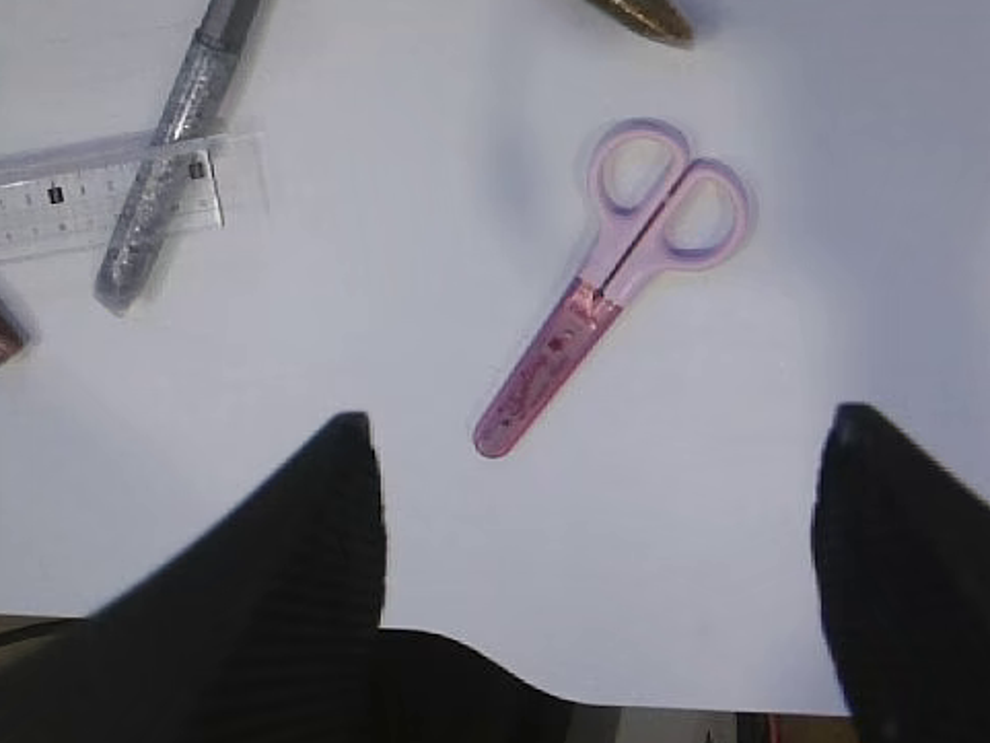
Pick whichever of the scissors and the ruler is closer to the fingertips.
scissors
